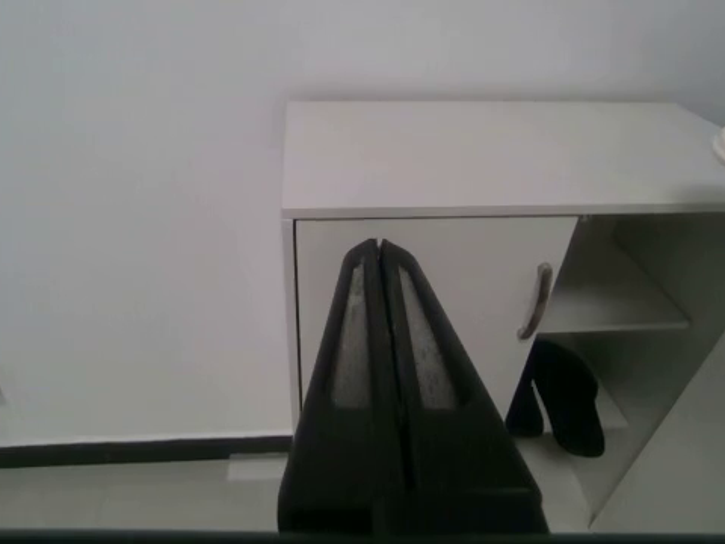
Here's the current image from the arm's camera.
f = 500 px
Where along the depth axis is the shelf seen at (620, 302), counting from the camera? [centimetres] Number only.

59.1

From the camera, how far is the cabinet seen at (491, 151)? [centimetres] Number only.

44.2

For this photo, is the spot at (218, 192) or the spot at (393, 144) closer to the camera?

spot at (393, 144)

